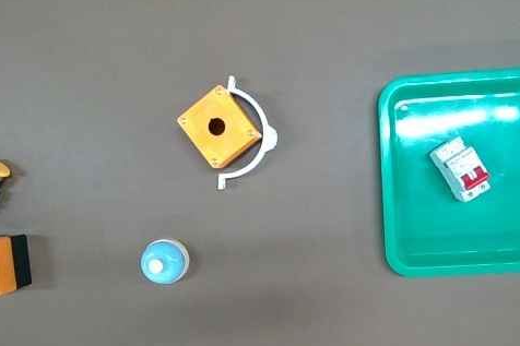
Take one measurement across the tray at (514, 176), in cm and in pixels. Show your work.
Real span ≈ 26.2 cm
Edge pixels: (509, 69), (519, 270)
Apparent span = √((519 - 509)² + (270 - 69)²) = 201 px
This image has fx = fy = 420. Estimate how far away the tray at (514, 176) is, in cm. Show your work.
Distance = focal length · real span / apparent span = 420 · 26.2 / 201 = 54.7 cm
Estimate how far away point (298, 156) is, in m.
0.583
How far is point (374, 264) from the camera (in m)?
0.595
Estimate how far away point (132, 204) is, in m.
0.604
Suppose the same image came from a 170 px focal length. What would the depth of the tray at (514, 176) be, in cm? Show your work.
Distance = focal length · real span / apparent span = 170 · 26.2 / 201 = 22.2 cm
